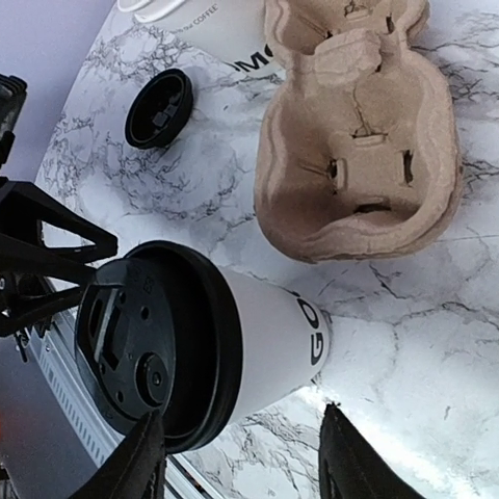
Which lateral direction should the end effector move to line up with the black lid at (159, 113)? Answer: left
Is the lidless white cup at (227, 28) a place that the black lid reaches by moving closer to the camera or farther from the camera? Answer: closer
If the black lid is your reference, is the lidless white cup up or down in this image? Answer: up
